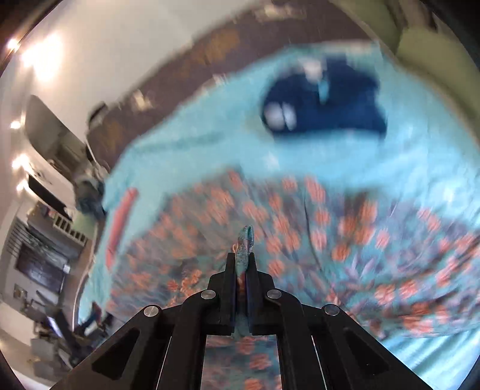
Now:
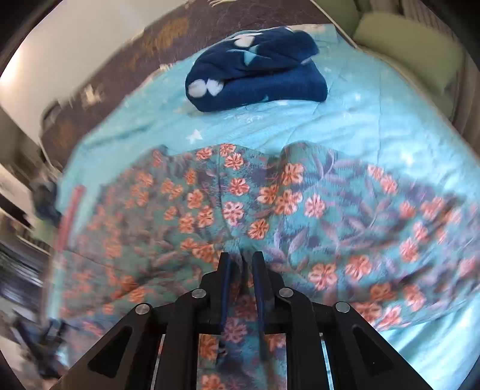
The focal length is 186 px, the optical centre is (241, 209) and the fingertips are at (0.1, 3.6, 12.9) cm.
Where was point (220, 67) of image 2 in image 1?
[293, 96]
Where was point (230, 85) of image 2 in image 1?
[302, 113]
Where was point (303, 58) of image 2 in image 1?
[369, 94]
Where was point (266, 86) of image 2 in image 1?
[336, 118]
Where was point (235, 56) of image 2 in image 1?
[309, 89]
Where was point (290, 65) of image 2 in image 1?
[357, 99]
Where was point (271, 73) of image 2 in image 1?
[339, 105]
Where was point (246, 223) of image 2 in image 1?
[329, 249]
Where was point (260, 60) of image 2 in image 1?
[332, 95]
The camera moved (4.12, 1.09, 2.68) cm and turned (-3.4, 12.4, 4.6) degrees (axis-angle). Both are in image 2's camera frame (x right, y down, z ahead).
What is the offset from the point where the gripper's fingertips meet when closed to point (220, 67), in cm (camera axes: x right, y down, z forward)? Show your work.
Same point in image 1: (293, 96)
Lens distortion: too large to triangulate
Estimated depth ≈ 18.6 cm
Right of the camera ≈ -2.8 cm
Down from the camera ≈ -18.5 cm
Offset = (right, down, depth) − fingertips = (-2.8, -18.5, 18.6) − (0.1, 3.6, 12.9) = (-2.9, -22.1, 5.7) cm
Between the fingers? no
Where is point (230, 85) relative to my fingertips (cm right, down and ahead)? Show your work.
Same point in image 1: (302, 113)
Lens distortion: too large to triangulate
Estimated depth ≈ 20.5 cm
Right of the camera ≈ -1.5 cm
Down from the camera ≈ -16.5 cm
Offset = (right, down, depth) − fingertips = (-1.5, -16.5, 20.5) − (0.1, 3.6, 12.9) = (-1.6, -20.1, 7.6) cm
Between the fingers? no
